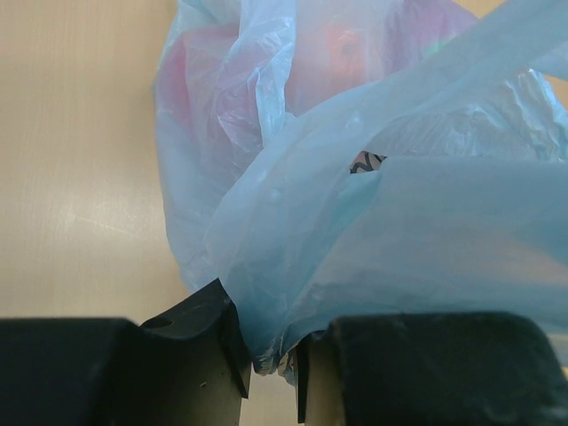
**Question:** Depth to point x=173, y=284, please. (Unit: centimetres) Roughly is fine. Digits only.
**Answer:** 26

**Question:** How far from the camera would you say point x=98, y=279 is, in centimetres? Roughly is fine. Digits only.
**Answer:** 24

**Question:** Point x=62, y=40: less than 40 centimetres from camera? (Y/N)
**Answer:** Y

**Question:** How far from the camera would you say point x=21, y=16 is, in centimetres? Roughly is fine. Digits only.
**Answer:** 24

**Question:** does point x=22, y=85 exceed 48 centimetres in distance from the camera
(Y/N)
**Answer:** N

